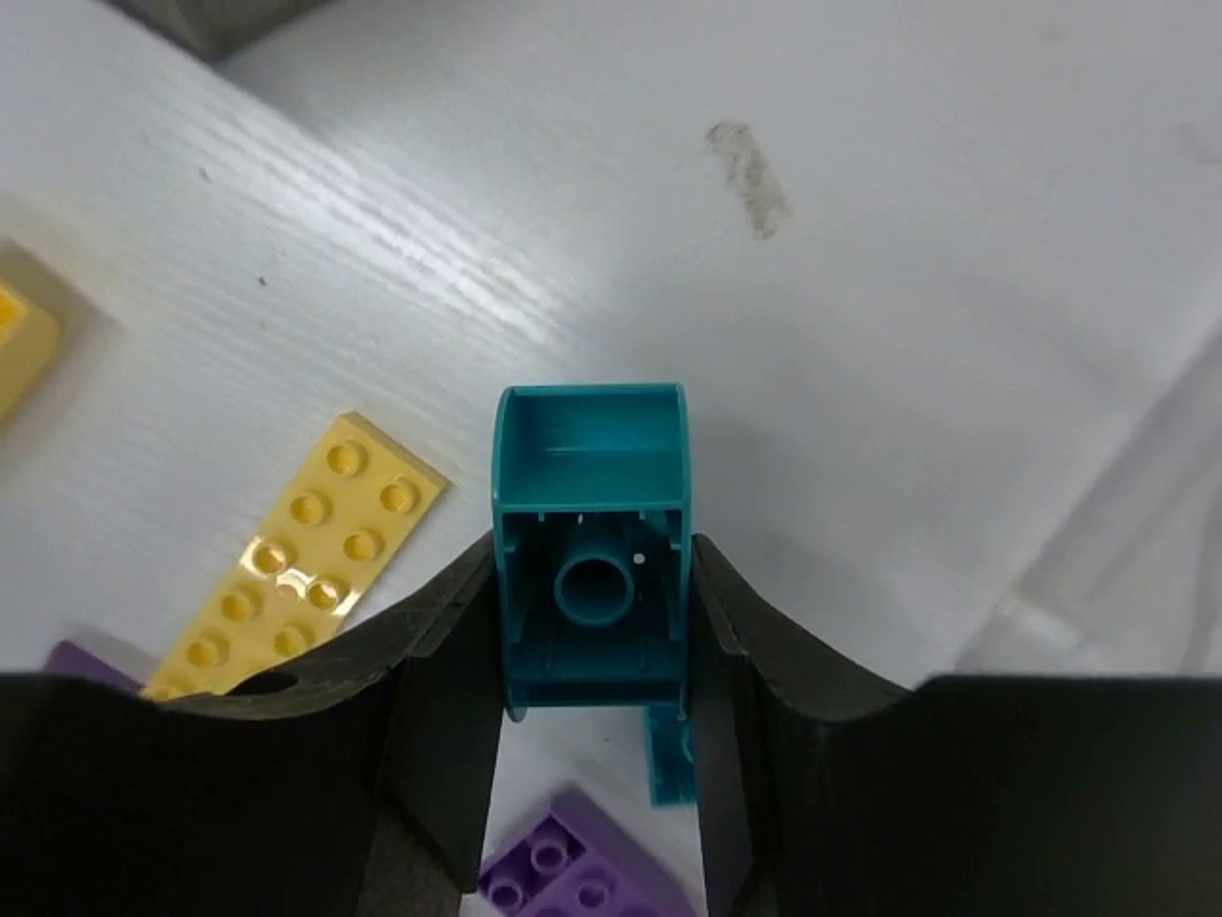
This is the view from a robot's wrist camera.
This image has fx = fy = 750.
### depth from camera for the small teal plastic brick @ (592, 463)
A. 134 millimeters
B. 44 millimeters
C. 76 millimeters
A. 134 millimeters

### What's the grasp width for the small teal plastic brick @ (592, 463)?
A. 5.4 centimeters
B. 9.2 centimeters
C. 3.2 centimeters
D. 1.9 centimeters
C. 3.2 centimeters

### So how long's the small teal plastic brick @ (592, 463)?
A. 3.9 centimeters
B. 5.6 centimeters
B. 5.6 centimeters

